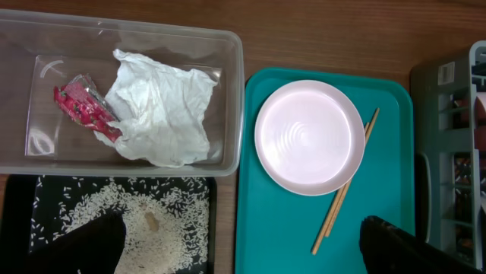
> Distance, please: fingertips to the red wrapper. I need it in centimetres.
35.0
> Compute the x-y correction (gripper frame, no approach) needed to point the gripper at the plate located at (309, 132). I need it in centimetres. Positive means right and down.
+11.0, +10.4
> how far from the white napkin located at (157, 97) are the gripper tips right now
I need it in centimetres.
32.2
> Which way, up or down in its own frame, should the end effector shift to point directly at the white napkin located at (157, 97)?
down
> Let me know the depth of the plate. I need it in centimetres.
41.8
